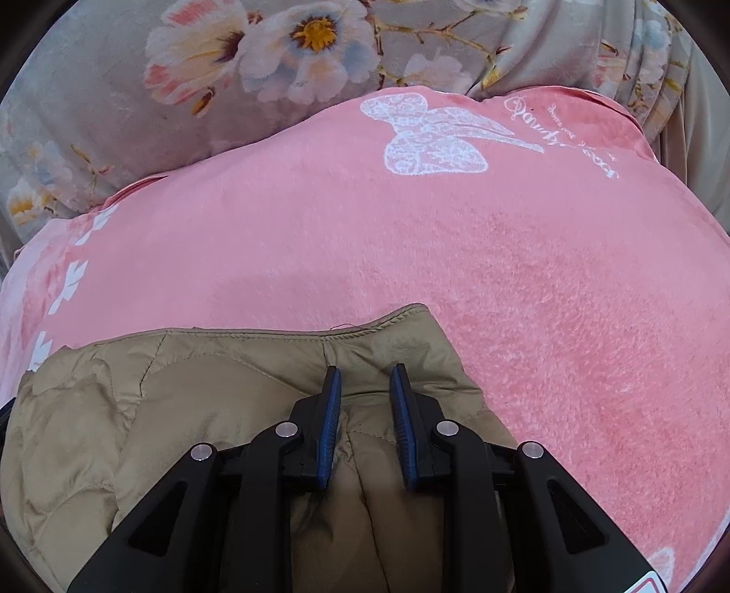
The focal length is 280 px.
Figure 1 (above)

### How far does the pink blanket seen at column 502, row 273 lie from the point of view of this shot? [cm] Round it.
16

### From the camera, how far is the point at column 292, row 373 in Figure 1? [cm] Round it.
14

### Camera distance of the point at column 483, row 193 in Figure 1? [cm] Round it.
21

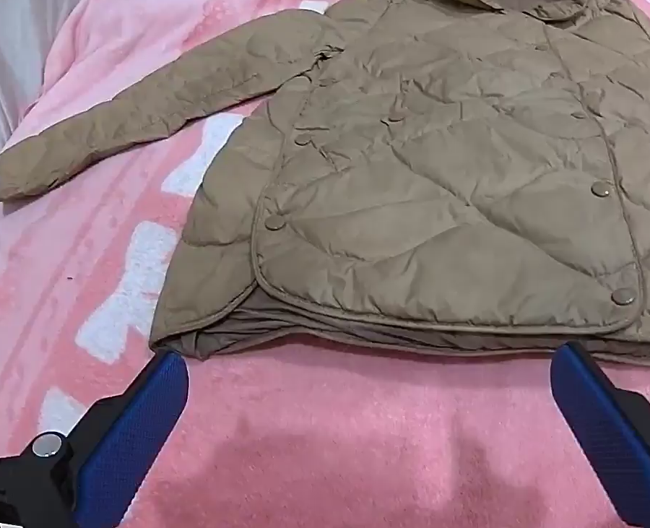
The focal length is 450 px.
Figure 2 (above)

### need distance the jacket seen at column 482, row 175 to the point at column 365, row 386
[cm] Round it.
15

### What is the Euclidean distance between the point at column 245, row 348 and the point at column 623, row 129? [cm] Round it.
32

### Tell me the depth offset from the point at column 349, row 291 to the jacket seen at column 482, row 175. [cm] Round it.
4

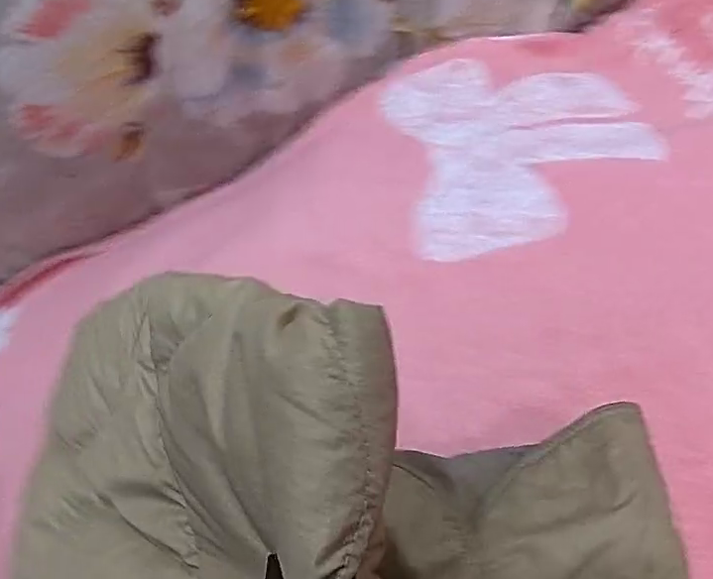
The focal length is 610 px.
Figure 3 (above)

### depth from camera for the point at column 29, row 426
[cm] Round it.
53

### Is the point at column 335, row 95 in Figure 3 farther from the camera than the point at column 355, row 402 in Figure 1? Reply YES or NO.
YES

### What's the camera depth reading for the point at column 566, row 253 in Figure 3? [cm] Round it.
39

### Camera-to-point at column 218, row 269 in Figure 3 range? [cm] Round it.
53

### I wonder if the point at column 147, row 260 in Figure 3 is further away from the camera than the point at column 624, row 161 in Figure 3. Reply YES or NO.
YES

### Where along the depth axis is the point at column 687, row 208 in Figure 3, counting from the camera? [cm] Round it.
38

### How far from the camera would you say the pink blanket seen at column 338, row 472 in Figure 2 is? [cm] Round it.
21

